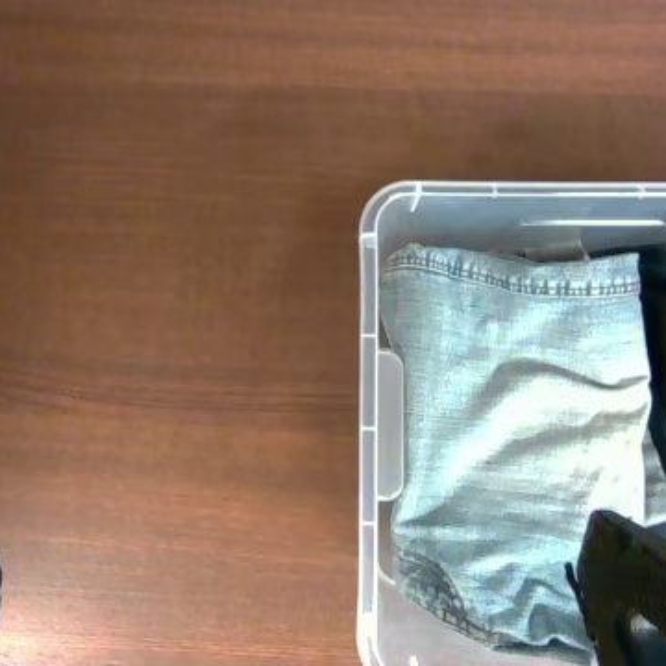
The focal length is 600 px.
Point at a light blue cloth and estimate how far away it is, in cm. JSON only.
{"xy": [517, 335], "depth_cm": 37.3}
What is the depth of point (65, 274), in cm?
49.5
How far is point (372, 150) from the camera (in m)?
0.49
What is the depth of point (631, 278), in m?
0.36
